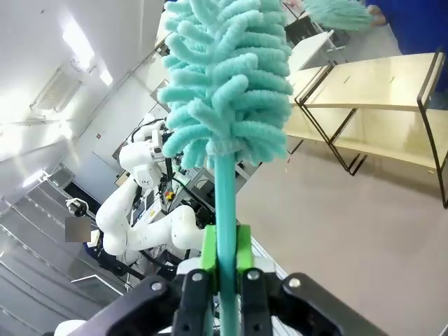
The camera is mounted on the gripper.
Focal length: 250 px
range to the shelves located at (378, 84) (centimetres):
48.9
viewer distance to the fluffy teal duster located at (227, 78) (centimetres):
11.3
nearer item, the surface at (127, 306) vs the surface at (395, 206):
surface at (127, 306)
the fluffy teal duster located at (227, 78) to the shelves located at (378, 84) dist (centimetres):
54.6
proximity winner the surface at (297, 233) vs the surface at (147, 198):
surface at (297, 233)
3D dist the surface at (216, 237) to the surface at (297, 233) (centimetres):
81.7
the surface at (216, 237) z distance from camera (centimetres):
13.2
